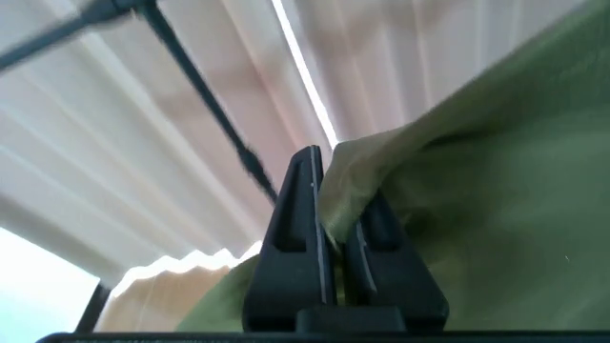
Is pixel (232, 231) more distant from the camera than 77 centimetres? yes
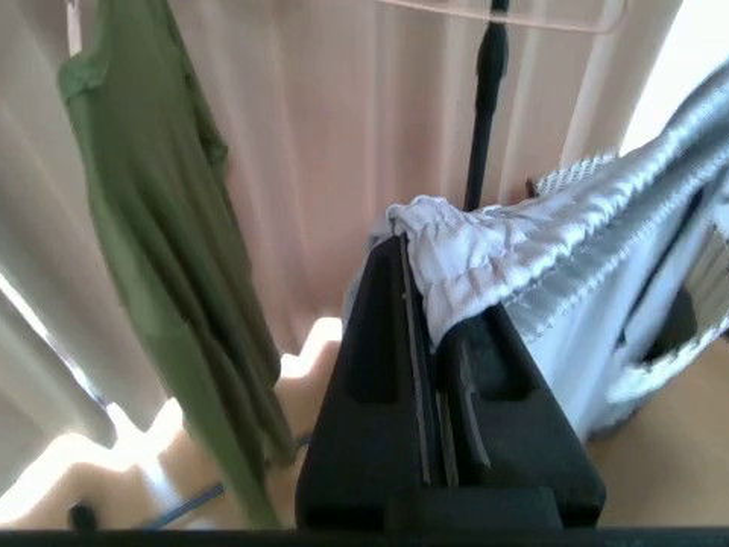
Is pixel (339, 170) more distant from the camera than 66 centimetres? yes
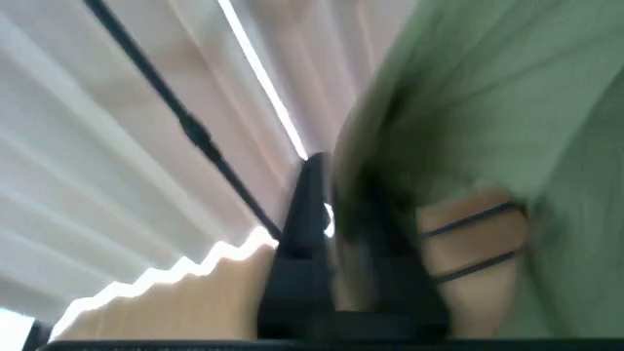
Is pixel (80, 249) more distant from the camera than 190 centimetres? no
